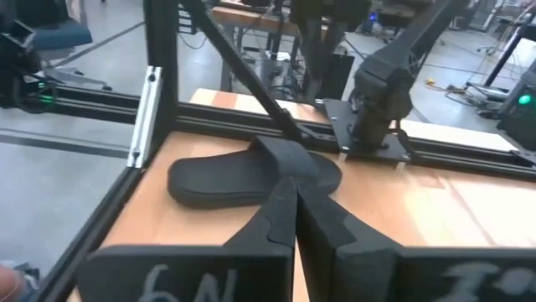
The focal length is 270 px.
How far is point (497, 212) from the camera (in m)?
0.416
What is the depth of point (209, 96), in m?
0.583
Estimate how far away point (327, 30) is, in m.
0.259
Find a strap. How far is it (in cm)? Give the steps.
Location: (287, 152)
Opposite edges: (262, 136), (311, 178)
Apparent size = √((311 - 262)² + (178 - 136)²) = 65 px
True size ≈ 8.7 cm
Depth = focal length · true size / apparent size = 270 · 8.7 / 65 = 36.1 cm
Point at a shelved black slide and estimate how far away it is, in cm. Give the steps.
Location: (231, 179)
Opposite edges: (168, 184), (329, 160)
Apparent size = √((329 - 168)² + (184 - 160)²) = 163 px
True size ≈ 22.5 cm
Depth = focal length · true size / apparent size = 270 · 22.5 / 163 = 37.3 cm
